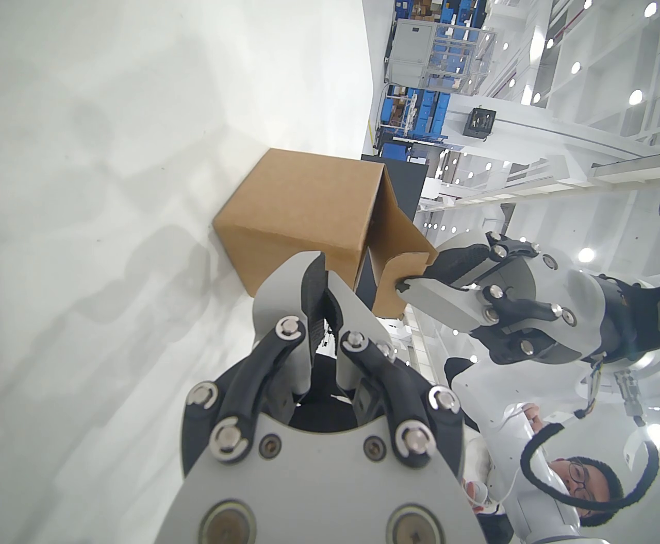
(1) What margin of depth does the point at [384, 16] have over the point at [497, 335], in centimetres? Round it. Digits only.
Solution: 334
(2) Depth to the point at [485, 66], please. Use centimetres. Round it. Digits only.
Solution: 457
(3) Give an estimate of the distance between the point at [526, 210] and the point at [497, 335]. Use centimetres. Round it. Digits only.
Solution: 757
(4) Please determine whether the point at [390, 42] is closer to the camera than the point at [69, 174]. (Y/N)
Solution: N.
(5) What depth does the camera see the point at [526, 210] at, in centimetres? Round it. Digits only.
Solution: 573
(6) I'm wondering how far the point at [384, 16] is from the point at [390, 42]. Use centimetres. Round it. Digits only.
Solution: 115
